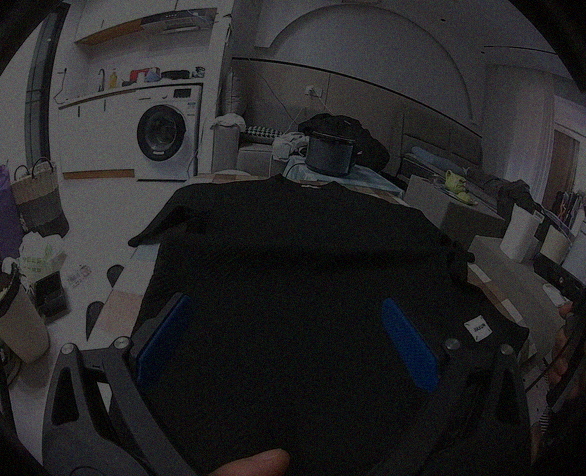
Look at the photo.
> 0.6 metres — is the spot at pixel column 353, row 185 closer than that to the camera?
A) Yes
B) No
B
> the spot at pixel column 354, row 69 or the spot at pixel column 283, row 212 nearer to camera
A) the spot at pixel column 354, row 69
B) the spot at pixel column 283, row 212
B
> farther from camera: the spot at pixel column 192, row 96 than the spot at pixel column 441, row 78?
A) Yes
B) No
B
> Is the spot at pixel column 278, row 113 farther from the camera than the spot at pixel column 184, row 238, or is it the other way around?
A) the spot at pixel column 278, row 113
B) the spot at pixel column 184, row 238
A
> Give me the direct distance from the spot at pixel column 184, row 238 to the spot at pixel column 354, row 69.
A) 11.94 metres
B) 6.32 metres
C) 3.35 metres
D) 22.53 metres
C
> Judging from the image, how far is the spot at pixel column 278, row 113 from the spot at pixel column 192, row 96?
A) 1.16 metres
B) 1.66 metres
A
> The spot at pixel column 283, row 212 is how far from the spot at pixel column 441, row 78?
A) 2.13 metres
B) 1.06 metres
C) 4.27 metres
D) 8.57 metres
C
